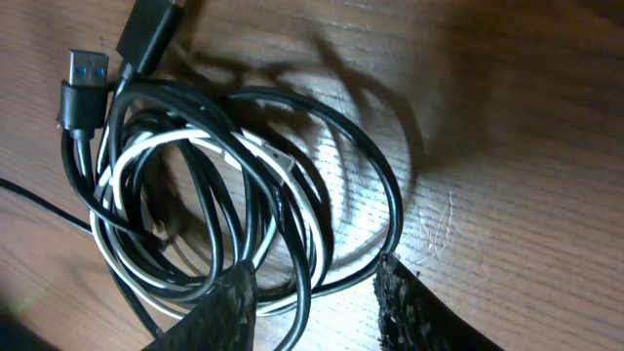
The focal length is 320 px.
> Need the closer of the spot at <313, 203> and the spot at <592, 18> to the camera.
the spot at <592, 18>
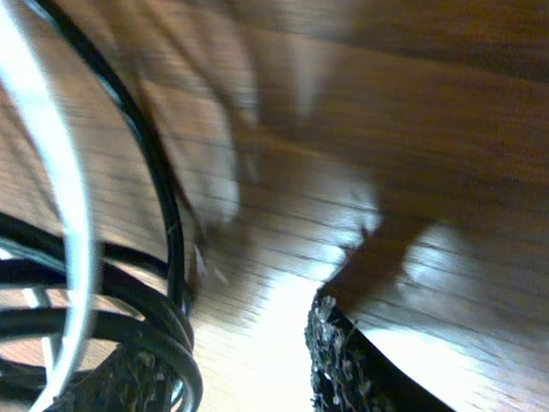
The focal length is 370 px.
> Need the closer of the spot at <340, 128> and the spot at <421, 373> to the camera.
the spot at <340, 128>
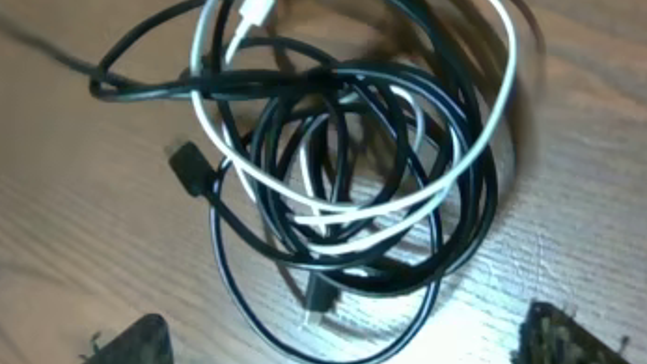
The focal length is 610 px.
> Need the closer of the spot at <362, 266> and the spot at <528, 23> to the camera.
the spot at <528, 23>
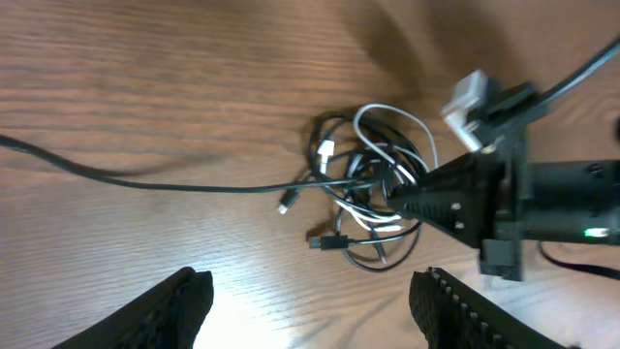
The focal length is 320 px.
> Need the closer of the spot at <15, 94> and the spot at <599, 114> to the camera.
the spot at <15, 94>
